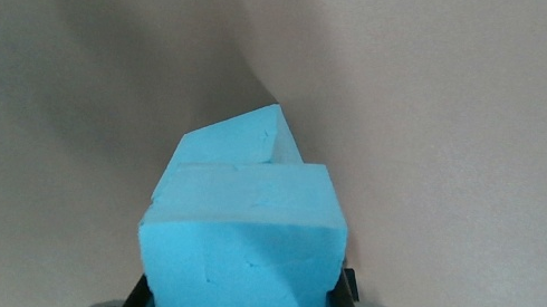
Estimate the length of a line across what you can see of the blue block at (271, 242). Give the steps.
Physical size ≈ 5.8 cm
Edge pixels: (140, 242), (345, 242)
Size in pixels = 345 − 140 = 205 px
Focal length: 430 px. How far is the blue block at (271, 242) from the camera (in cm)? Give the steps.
Depth = focal length × physical size ÷ size in pixels = 430 × 5.8 ÷ 205 = 12.2 cm
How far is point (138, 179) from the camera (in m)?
0.266
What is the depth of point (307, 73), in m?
0.231
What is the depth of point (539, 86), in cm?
22.8
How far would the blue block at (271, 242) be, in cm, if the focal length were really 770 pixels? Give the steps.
Depth = focal length × physical size ÷ size in pixels = 770 × 5.8 ÷ 205 = 21.8 cm
